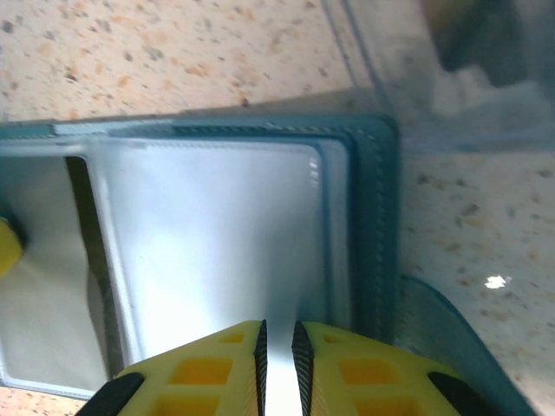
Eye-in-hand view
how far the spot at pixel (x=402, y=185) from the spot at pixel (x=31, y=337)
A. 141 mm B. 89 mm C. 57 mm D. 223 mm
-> A
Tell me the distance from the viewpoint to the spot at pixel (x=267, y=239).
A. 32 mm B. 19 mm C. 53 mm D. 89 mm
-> D
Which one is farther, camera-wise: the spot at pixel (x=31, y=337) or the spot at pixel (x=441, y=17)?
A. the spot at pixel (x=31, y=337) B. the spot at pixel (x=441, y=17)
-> A
